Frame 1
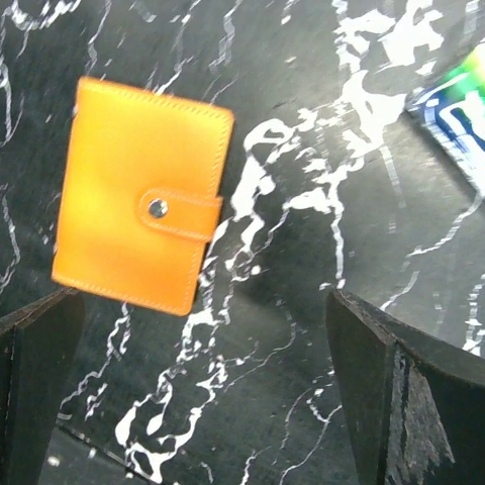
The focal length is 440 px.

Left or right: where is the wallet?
Left

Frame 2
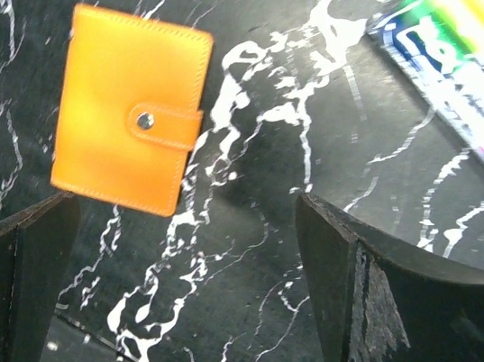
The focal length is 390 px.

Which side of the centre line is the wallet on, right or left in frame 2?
Left

